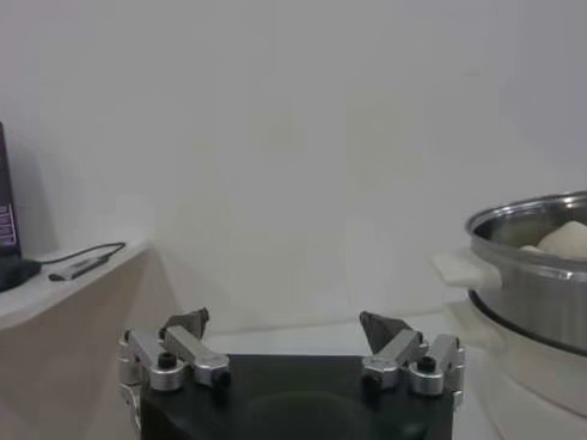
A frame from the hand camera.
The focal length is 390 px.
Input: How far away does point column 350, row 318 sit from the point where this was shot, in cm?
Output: Its depth is about 72.8 centimeters.
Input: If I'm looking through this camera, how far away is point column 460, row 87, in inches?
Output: Around 25.4 inches.
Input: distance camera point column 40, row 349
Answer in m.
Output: Looks like 0.800 meters.
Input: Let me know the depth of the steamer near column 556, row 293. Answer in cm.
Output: Roughly 30.1 centimeters from the viewpoint.
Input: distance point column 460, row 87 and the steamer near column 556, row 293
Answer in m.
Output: Somewhere around 0.442 meters.
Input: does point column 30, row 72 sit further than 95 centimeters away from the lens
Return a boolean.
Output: False
